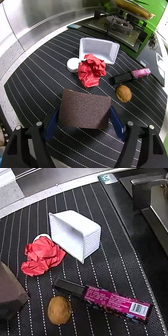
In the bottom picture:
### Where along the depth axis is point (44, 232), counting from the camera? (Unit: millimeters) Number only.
318

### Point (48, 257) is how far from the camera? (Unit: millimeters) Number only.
243

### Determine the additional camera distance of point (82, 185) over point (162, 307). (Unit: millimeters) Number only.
203

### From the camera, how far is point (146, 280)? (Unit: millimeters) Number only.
214

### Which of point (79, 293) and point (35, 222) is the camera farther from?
point (35, 222)

